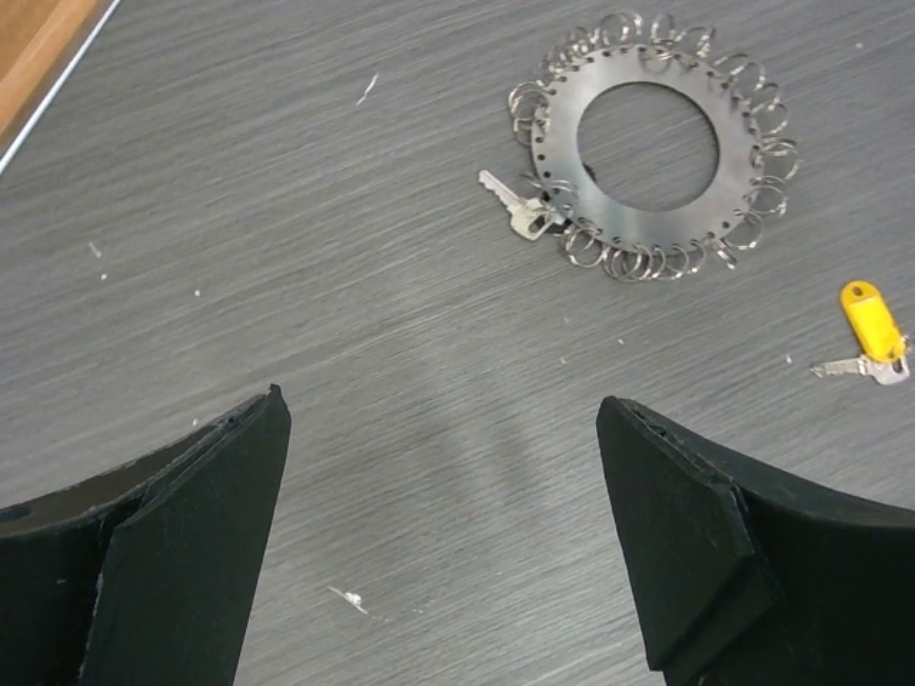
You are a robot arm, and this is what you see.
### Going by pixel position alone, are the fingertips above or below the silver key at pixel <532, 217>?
In the photo, the fingertips are below the silver key at pixel <532, 217>.

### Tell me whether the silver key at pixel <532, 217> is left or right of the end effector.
Looks like right.

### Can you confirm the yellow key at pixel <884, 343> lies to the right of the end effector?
Yes.

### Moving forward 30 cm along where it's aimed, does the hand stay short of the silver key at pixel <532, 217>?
No.

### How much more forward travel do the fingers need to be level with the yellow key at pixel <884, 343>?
Something like 0.11 m.

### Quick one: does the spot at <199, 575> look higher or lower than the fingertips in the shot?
The spot at <199, 575> is lower in the shot.

